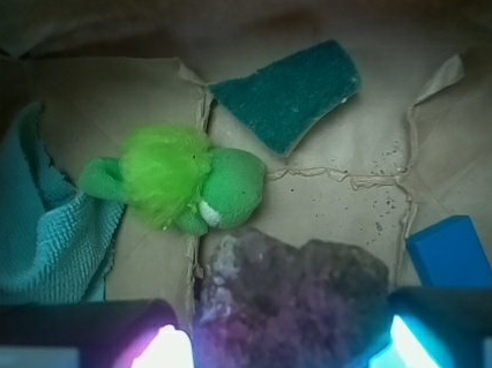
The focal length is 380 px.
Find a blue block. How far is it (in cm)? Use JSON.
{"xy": [446, 252], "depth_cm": 17.1}
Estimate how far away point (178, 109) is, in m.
0.182
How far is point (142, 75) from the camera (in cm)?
18.2
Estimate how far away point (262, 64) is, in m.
0.186
